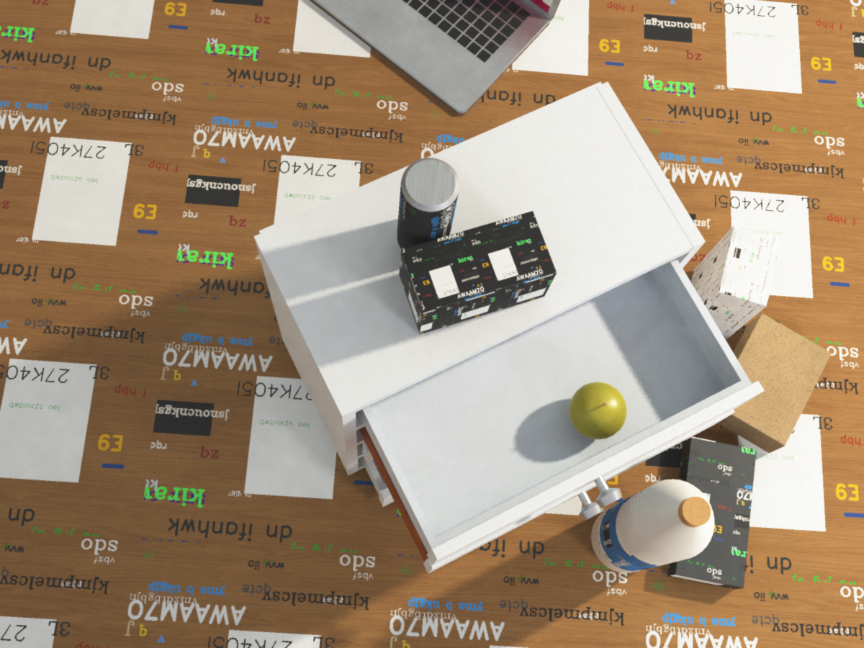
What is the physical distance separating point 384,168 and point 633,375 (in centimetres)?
54.8

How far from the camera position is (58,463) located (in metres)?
1.340

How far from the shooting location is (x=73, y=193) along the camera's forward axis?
57.08 inches

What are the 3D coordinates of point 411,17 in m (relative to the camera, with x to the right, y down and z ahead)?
(-0.031, -0.461, 1.552)

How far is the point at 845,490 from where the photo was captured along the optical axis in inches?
54.87

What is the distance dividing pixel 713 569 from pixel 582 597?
17.0 cm

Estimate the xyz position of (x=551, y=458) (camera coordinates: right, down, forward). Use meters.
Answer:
(0.125, 0.141, 1.086)

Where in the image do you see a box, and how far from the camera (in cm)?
[780,379], 137.5 cm

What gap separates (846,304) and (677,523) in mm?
567

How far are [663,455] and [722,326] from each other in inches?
7.51

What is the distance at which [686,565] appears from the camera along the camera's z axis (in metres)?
1.316

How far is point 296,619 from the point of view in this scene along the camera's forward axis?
1302 mm

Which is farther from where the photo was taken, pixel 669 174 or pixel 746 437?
pixel 669 174

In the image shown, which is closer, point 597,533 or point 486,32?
point 597,533

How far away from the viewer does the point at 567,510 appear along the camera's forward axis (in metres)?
1.363

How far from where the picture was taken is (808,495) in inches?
54.67

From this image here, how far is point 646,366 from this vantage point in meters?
1.122

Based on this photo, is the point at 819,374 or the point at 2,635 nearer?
the point at 2,635
